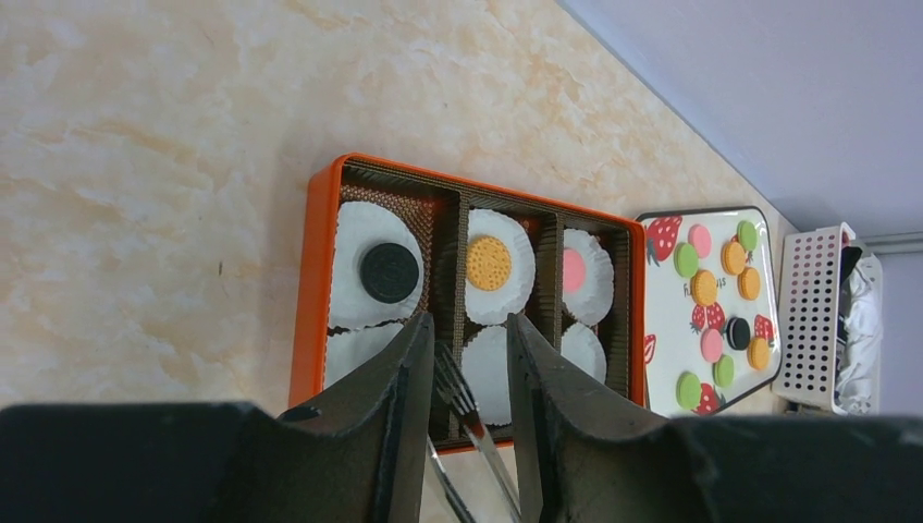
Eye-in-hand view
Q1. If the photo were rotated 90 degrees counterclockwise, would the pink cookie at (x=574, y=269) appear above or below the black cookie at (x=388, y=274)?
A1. above

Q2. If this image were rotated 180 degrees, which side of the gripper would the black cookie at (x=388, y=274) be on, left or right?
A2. right

